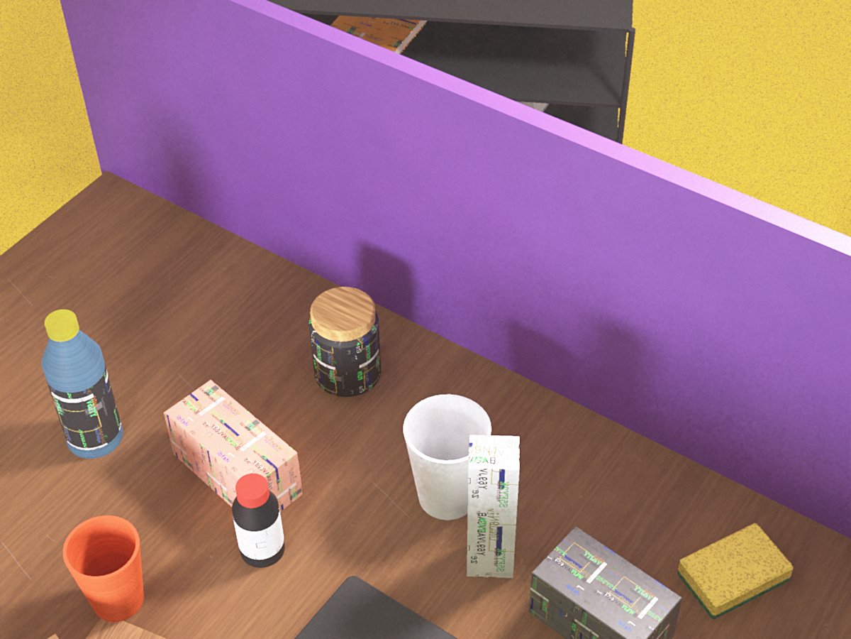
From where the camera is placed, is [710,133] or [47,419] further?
[710,133]

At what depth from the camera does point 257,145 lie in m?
1.532

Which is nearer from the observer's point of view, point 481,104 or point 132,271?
point 481,104

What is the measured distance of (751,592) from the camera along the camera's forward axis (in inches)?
51.45

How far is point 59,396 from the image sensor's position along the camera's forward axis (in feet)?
4.517

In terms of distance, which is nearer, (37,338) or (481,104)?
(481,104)

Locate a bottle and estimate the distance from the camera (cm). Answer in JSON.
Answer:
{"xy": [257, 522], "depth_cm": 130.0}

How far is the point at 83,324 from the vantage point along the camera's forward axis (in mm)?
1575

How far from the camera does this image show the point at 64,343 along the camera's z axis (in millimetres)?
1341

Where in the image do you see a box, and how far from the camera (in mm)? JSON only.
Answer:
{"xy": [492, 505], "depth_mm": 1255}

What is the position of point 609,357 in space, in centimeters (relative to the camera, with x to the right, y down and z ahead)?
(18.5, 3.8, 140.7)

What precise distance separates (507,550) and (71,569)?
396 millimetres

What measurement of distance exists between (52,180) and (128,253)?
1.361m

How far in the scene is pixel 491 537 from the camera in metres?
1.292

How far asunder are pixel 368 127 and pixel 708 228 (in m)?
0.371

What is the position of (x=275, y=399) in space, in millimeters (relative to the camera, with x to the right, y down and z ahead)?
(-160, 85, 1496)

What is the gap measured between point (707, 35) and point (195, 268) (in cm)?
194.6

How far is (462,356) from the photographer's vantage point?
60.42 inches

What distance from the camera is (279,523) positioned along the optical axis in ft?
4.352
